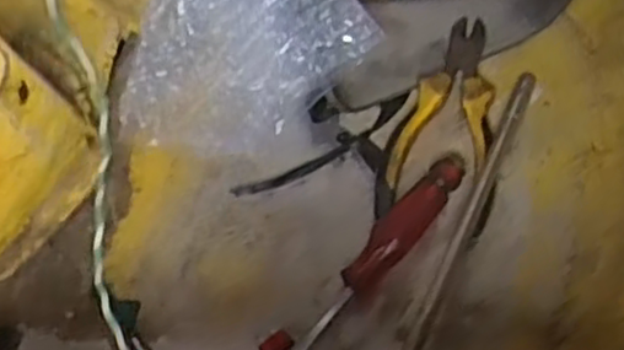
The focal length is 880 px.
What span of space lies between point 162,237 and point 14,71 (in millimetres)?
127

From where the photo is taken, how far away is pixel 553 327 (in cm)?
47.8

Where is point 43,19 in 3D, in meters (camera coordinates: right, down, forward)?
(-0.173, -0.101, 0.596)

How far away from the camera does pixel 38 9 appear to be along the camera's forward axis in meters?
0.600

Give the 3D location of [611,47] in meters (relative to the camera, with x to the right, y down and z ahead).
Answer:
(0.190, -0.082, 0.555)

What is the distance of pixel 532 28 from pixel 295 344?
0.261m

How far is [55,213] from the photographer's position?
21.53 inches

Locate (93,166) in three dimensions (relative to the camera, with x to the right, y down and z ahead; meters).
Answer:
(-0.133, -0.005, 0.556)

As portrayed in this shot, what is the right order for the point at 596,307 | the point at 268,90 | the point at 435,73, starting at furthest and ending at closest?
the point at 435,73 → the point at 268,90 → the point at 596,307

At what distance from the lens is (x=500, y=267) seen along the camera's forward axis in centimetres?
52.8

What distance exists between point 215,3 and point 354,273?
17.9 cm

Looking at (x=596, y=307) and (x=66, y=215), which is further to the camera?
(x=66, y=215)

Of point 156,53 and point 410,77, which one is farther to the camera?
point 410,77

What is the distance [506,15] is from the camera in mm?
590

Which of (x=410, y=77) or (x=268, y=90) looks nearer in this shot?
(x=268, y=90)

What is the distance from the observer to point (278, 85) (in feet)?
1.717

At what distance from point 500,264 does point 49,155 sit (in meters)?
0.278

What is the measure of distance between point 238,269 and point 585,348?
20.9cm

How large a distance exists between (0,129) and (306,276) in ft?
0.624

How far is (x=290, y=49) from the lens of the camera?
523mm

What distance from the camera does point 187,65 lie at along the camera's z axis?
1.683 feet

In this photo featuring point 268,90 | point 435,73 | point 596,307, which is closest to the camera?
point 596,307

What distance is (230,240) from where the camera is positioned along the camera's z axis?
550 mm
